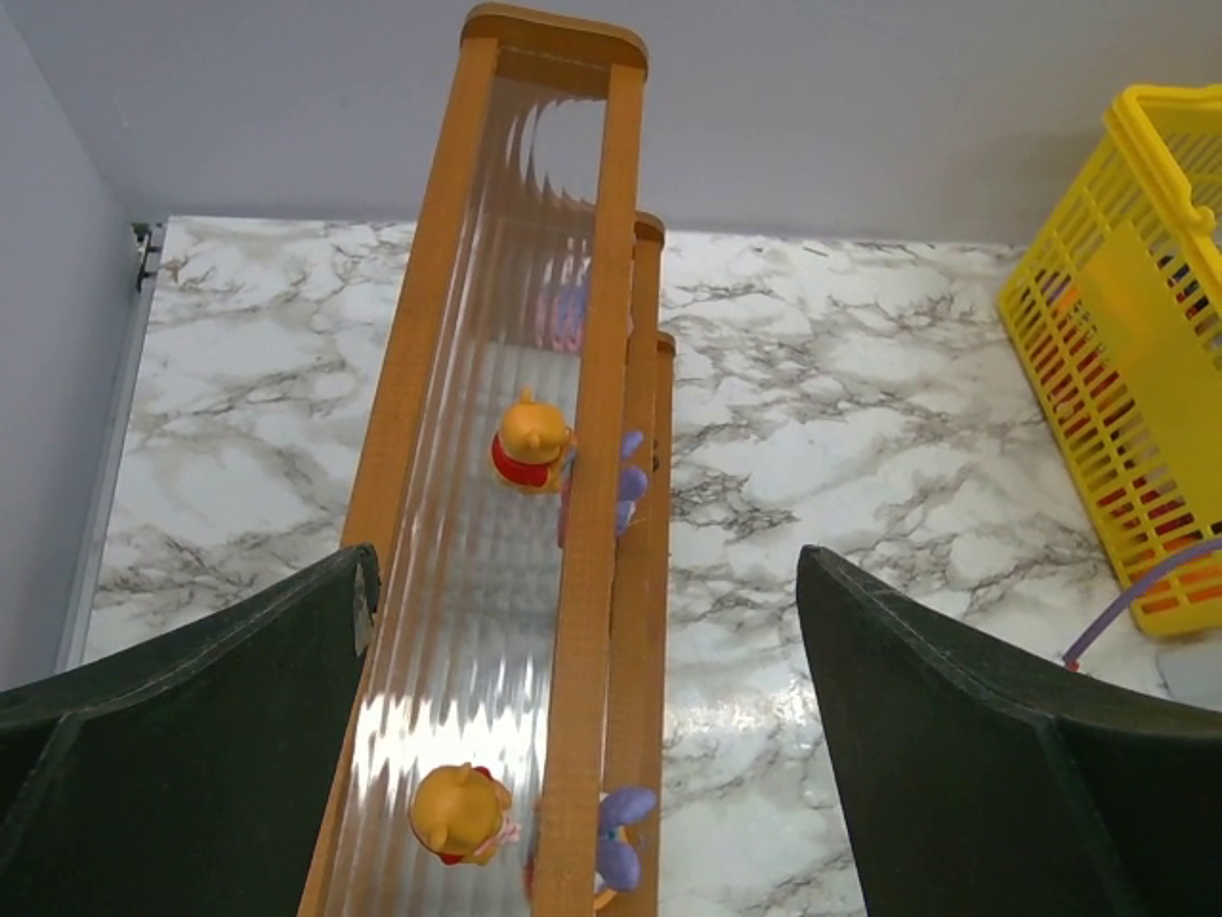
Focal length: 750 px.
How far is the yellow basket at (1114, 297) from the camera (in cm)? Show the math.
True size ≈ 39.1 cm
Edges: (1110, 111), (1110, 558)
Size in pixels = 558 − 111 = 447 px
Depth = focal length × true size ÷ size in pixels = 750 × 39.1 ÷ 447 = 65.6 cm
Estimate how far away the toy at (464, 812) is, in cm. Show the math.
True size ≈ 2.9 cm
Edges: (464, 765), (464, 862)
Size in pixels = 862 − 765 = 97 px
Depth = focal length × true size ÷ size in pixels = 750 × 2.9 ÷ 97 = 22.4 cm
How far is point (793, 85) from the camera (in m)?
0.649
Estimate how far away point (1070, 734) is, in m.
0.060
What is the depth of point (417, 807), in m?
0.214
